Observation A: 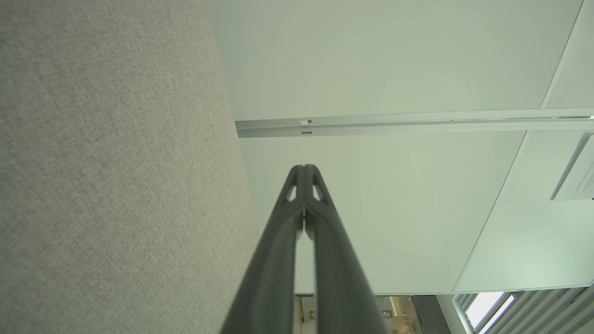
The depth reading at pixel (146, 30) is 186 mm.
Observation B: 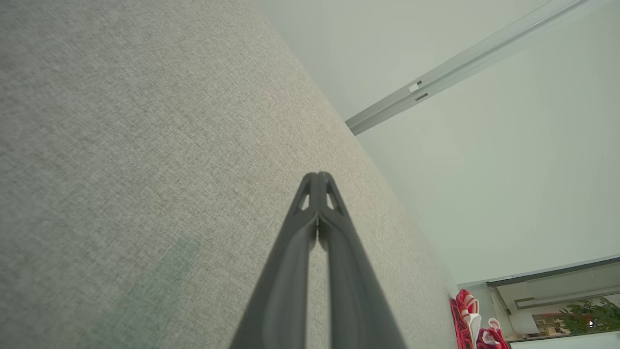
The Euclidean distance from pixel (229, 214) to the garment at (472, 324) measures 504 mm.
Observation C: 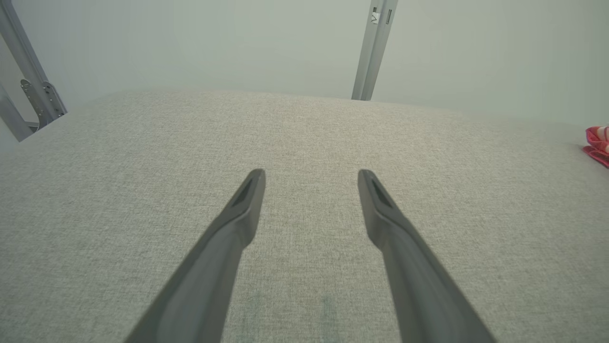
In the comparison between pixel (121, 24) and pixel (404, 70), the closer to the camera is pixel (121, 24).
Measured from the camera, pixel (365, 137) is 307 mm away.
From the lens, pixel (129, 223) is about 178 mm away.
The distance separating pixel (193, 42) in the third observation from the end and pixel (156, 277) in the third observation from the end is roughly 249 mm.
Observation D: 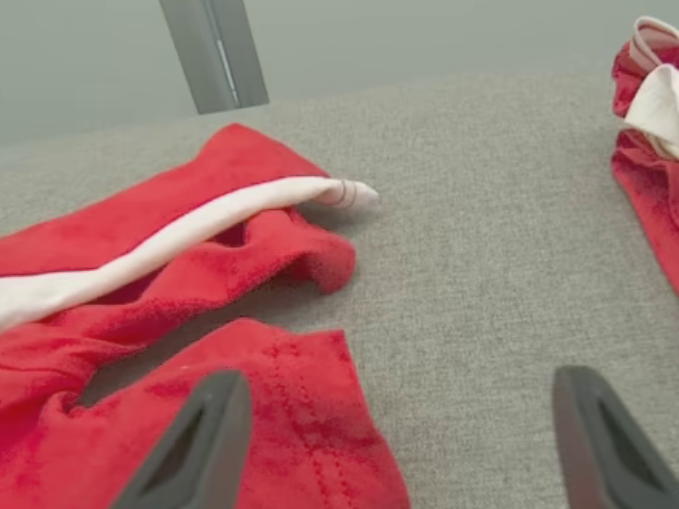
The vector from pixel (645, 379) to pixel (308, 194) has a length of 123 mm.
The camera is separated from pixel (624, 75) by 296 mm.
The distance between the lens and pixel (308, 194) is 261 mm.
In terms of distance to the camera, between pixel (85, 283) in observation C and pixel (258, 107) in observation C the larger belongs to pixel (258, 107) in observation C.
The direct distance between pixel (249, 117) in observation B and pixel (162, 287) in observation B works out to 142 mm.
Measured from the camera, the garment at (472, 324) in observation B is 420 mm away.
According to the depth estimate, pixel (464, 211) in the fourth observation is 281 mm from the camera.
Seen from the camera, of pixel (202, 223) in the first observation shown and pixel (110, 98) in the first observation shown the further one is pixel (202, 223) in the first observation shown.
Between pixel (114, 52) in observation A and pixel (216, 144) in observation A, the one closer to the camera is pixel (114, 52) in observation A.
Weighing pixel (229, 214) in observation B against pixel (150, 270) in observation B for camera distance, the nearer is pixel (150, 270) in observation B.
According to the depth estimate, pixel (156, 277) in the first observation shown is 190 mm from the camera.
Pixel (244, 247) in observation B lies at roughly 158 mm from the camera.
